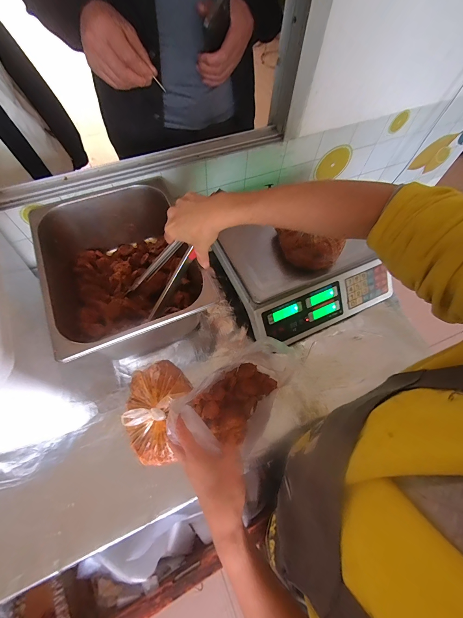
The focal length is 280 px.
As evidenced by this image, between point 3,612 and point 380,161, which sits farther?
point 380,161

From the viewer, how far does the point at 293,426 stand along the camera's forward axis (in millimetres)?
534

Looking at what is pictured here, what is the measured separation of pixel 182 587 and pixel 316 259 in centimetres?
61.6

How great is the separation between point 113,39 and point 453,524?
27.63 inches

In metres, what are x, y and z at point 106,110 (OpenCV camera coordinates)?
(-0.320, -0.508, 0.728)

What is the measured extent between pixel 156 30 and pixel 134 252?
444mm

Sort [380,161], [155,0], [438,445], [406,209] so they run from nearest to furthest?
[438,445]
[406,209]
[155,0]
[380,161]

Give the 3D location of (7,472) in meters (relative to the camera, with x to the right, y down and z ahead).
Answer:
(-0.385, 0.281, 0.487)

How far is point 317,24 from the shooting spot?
0.477m

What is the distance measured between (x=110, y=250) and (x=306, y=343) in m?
0.511

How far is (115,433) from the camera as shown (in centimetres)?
51.8

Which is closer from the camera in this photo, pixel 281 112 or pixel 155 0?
pixel 155 0

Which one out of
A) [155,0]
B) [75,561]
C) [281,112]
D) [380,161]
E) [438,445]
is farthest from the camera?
[380,161]

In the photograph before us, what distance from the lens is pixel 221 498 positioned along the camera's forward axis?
1.016 feet

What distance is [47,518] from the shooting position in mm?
461

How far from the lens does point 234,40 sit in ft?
1.937

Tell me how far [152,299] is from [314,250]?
1.152ft

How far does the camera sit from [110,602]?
53.3 centimetres

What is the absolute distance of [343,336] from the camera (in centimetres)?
63.3

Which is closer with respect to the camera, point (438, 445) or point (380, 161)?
point (438, 445)

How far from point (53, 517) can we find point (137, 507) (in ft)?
0.439

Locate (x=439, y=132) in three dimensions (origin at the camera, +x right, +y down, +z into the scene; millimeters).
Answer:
(732, -620, 997)

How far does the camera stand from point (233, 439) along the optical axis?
0.489 metres
